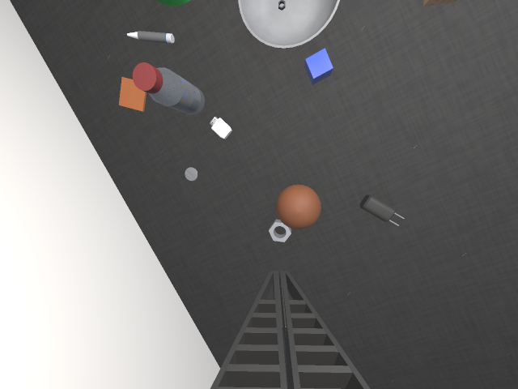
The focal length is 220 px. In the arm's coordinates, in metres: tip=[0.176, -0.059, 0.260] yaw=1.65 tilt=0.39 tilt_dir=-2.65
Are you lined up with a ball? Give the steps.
Ball: pixel (298, 207)
Where the gripper would land: (290, 201)
Gap right in the image ~ 0.010 m
Gap up in the image ~ -0.006 m
Image right, in the arm's axes = (cos(yaw), sin(yaw)) = (cos(1.65), sin(1.65)) = (-0.079, 0.997)
Image up, in the arm's axes = (-sin(yaw), cos(yaw)) = (-0.997, -0.079)
Move = gap right * image right + gap up * image up = 0.010 * (-0.079, 0.997) + (-0.006) * (-0.997, -0.079) = (0.005, 0.010) m
New position = tip + move = (0.176, -0.059) + (0.005, 0.010) = (0.181, -0.049) m
Length of the move = sqrt(0.005**2 + 0.010**2) = 0.011 m
Lined up (within 0.02 m)? 0.011 < 0.02, so yes
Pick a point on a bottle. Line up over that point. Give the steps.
Bottle: pixel (168, 88)
Where the gripper would land: (290, 201)
Gap right in the image ~ -0.152 m
Gap up in the image ~ 0.142 m
Image right, in the arm's axes = (cos(yaw), sin(yaw)) = (cos(1.65), sin(1.65)) = (-0.079, 0.997)
Image up, in the arm's axes = (-sin(yaw), cos(yaw)) = (-0.997, -0.079)
Move = gap right * image right + gap up * image up = -0.152 * (-0.079, 0.997) + 0.142 * (-0.997, -0.079) = (-0.130, -0.163) m
New position = tip + move = (0.176, -0.059) + (-0.130, -0.163) = (0.046, -0.222) m
Length of the move = sqrt((-0.130)**2 + (-0.163)**2) = 0.208 m
Lined up already (within 0.02 m)? 0.208 >= 0.02, so no
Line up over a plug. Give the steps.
Plug: pixel (378, 208)
Where the gripper would land: (290, 201)
Gap right in the image ~ 0.125 m
Gap up in the image ~ -0.013 m
Image right, in the arm's axes = (cos(yaw), sin(yaw)) = (cos(1.65), sin(1.65)) = (-0.079, 0.997)
Image up, in the arm's axes = (-sin(yaw), cos(yaw)) = (-0.997, -0.079)
Move = gap right * image right + gap up * image up = 0.125 * (-0.079, 0.997) + (-0.013) * (-0.997, -0.079) = (0.003, 0.126) m
New position = tip + move = (0.176, -0.059) + (0.003, 0.126) = (0.179, 0.067) m
Length of the move = sqrt(0.003**2 + 0.126**2) = 0.126 m
Lined up already (within 0.02 m)? 0.126 >= 0.02, so no
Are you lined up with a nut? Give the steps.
Nut: pixel (279, 236)
Where the gripper would land: (290, 201)
Gap right in the image ~ -0.019 m
Gap up in the image ~ -0.071 m
Image right, in the arm's axes = (cos(yaw), sin(yaw)) = (cos(1.65), sin(1.65)) = (-0.079, 0.997)
Image up, in the arm's axes = (-sin(yaw), cos(yaw)) = (-0.997, -0.079)
Move = gap right * image right + gap up * image up = -0.019 * (-0.079, 0.997) + (-0.071) * (-0.997, -0.079) = (0.072, -0.013) m
New position = tip + move = (0.176, -0.059) + (0.072, -0.013) = (0.248, -0.072) m
Length of the move = sqrt(0.072**2 + (-0.013)**2) = 0.073 m
Lined up (within 0.02 m)? 0.073 >= 0.02, so no
